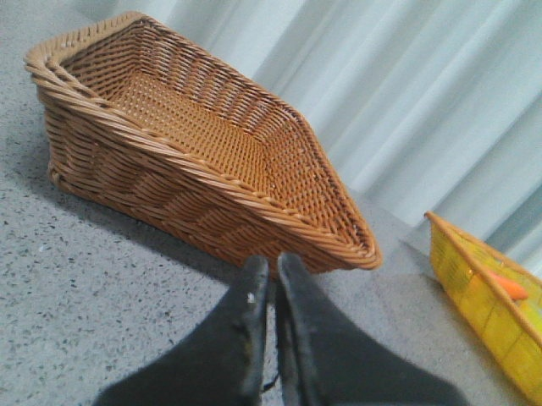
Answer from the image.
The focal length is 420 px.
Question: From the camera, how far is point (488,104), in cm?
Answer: 72.2 cm

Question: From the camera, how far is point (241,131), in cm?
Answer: 51.8 cm

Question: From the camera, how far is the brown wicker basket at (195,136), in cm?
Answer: 40.6 cm

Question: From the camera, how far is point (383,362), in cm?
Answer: 6.2 cm

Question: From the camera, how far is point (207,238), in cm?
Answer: 26.5 cm

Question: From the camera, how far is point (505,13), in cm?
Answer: 63.2 cm

